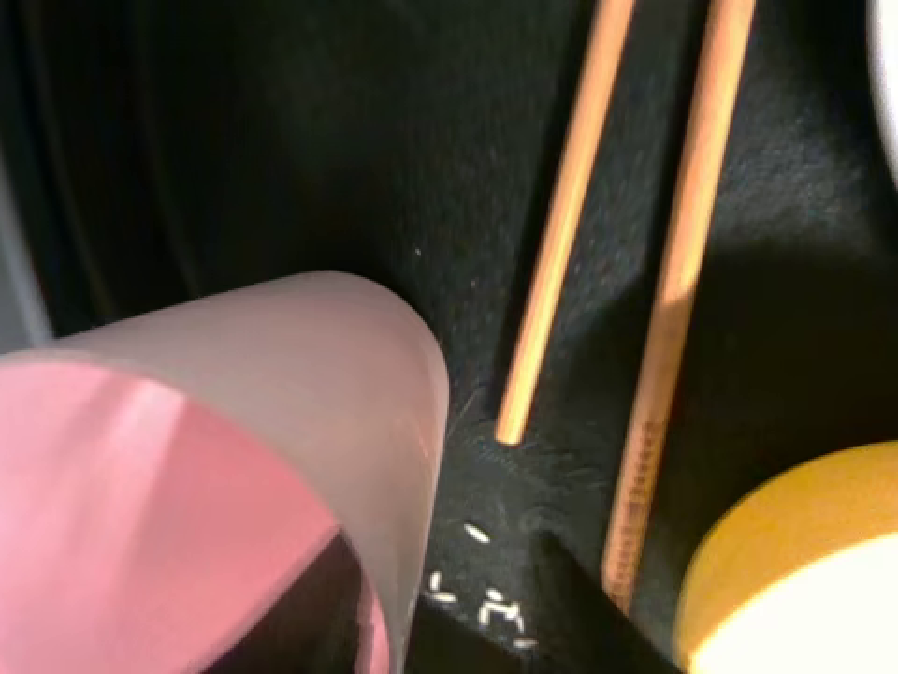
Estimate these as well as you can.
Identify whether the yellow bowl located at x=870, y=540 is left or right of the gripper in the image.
right

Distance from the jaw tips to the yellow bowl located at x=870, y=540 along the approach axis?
16 mm

